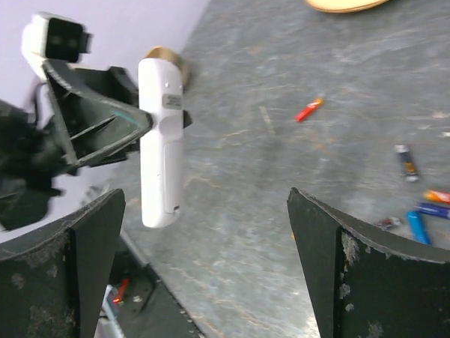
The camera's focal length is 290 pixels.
> For alignment with the orange battery seen at <305, 112>, what lateral step should the arm take? Round it.
6 inches to the right.
> The white remote control seen at <159, 77>: left or right of the hand?
Left.
> if the hand moves 10 inches straight ahead, does it still fall short of the white remote control seen at <159, 77>
Nope.
> How far away along the pointing direction is the orange battery seen at <305, 112> from the gripper fingertips? Round it.
9 inches.
